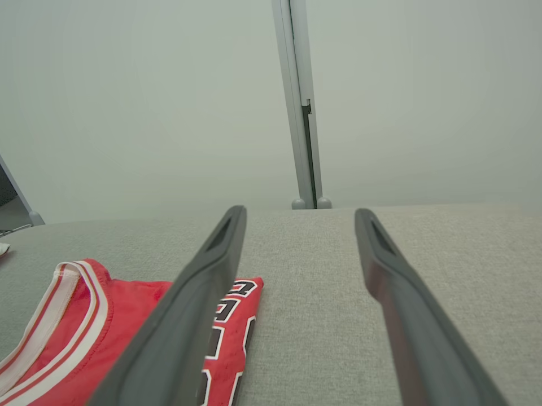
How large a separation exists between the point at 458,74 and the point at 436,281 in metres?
0.49

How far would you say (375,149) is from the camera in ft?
2.10

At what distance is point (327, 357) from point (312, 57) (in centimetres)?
57.5

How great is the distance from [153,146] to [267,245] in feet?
1.87

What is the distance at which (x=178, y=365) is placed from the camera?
59 mm

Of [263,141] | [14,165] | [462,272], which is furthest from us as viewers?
[14,165]

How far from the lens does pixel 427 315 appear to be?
0.06 m

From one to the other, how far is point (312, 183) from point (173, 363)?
69.7 cm

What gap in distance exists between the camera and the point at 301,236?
375mm

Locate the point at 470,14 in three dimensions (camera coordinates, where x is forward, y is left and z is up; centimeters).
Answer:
(46.8, -37.9, 36.2)

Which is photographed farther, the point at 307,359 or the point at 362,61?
the point at 362,61

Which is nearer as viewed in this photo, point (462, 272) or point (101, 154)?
point (462, 272)

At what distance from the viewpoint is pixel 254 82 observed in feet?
2.10

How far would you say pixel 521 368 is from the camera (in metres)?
0.17

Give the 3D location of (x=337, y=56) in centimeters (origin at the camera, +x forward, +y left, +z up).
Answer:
(56.8, -14.0, 31.4)

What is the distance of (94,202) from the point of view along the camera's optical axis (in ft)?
3.12

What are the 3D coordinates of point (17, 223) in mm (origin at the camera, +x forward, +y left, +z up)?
(1599, 1375, -109)

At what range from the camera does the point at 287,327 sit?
0.804ft

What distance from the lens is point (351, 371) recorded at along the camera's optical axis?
202 mm

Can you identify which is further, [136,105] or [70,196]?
[70,196]

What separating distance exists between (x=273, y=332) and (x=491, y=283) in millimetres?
216

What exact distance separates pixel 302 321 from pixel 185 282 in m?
0.20

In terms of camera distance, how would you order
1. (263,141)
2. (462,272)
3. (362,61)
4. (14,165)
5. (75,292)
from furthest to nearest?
(14,165), (263,141), (362,61), (75,292), (462,272)
